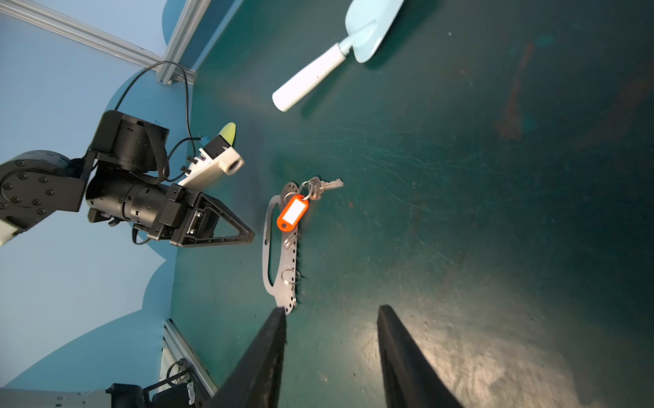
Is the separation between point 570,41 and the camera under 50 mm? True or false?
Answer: False
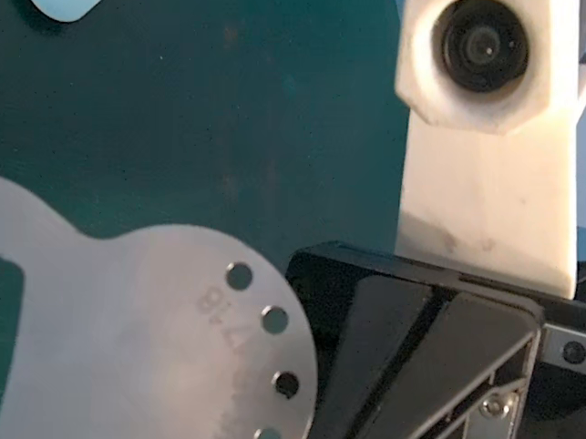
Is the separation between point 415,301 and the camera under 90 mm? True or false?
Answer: False
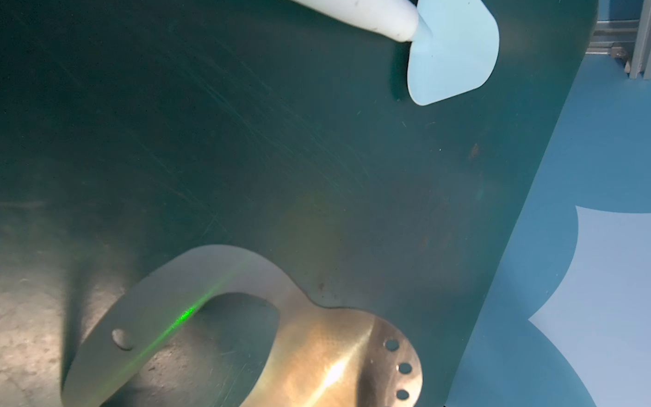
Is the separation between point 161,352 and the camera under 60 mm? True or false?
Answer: False
